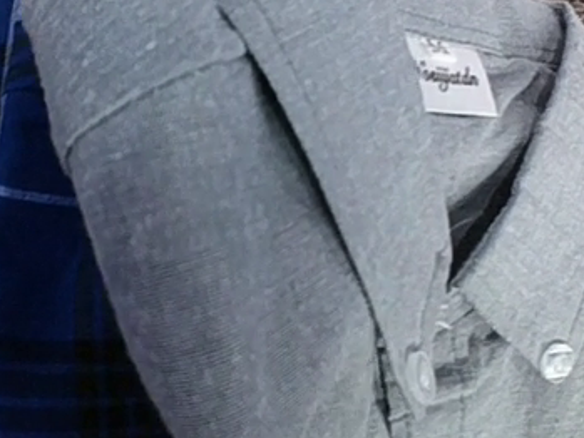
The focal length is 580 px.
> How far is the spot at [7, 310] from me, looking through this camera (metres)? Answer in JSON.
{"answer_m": 0.147}
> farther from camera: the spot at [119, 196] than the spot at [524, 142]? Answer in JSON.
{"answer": false}
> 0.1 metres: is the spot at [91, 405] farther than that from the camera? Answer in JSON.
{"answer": true}
